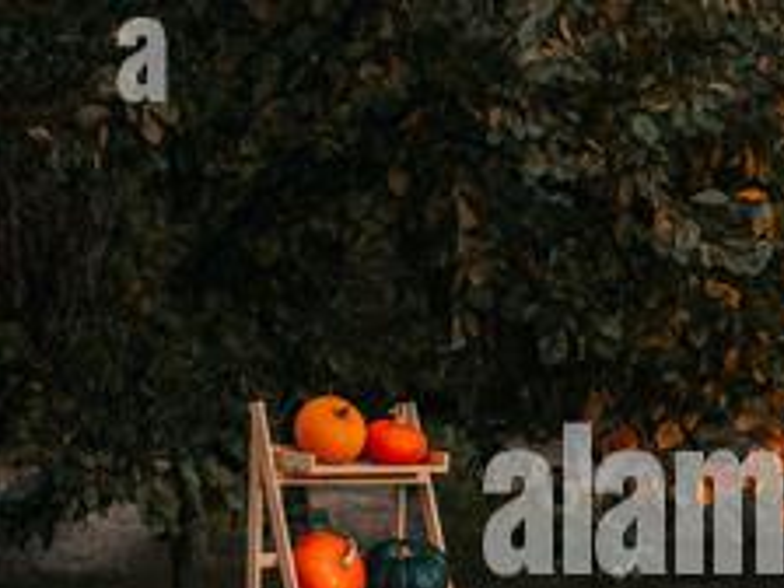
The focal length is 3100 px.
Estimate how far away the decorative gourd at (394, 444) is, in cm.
1163.3
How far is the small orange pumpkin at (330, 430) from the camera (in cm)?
1144.5
